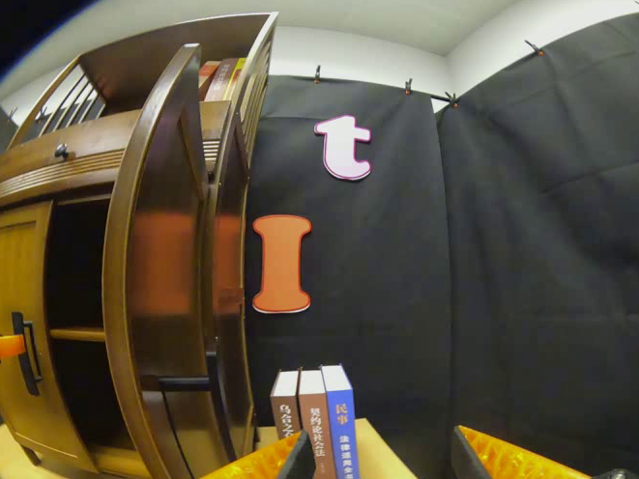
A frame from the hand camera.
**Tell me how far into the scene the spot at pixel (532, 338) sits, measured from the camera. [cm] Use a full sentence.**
Measured from the camera, the spot at pixel (532, 338) is 62.9 centimetres away.

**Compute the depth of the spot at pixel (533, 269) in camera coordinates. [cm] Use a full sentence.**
The camera depth at the spot at pixel (533, 269) is 67.9 centimetres.

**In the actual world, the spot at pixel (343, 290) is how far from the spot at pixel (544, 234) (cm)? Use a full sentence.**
Between the spot at pixel (343, 290) and the spot at pixel (544, 234), the distance is 62.3 centimetres.

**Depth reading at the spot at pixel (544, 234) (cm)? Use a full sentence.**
From the lens, the spot at pixel (544, 234) is about 65.8 centimetres away.

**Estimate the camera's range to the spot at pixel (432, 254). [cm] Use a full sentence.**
From the viewpoint of this photo, the spot at pixel (432, 254) is 99.3 centimetres away.

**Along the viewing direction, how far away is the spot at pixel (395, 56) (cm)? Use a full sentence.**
From where the picture was taken, the spot at pixel (395, 56) is about 203.8 centimetres away.

